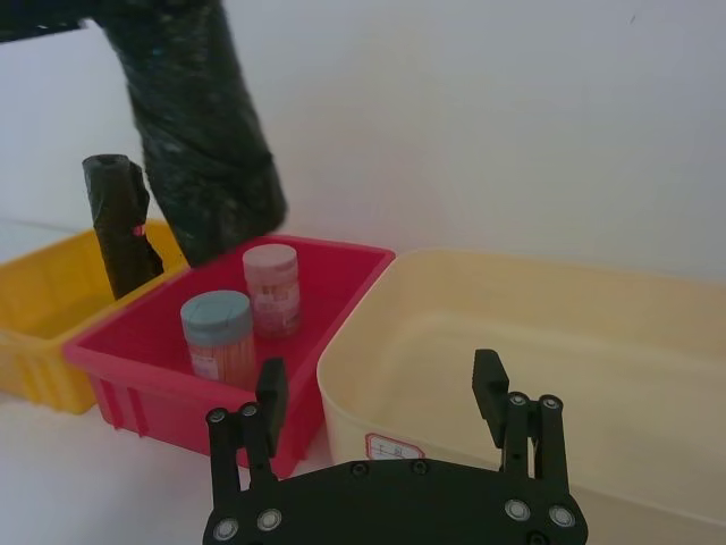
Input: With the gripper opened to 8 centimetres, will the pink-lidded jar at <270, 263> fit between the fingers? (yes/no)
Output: Yes
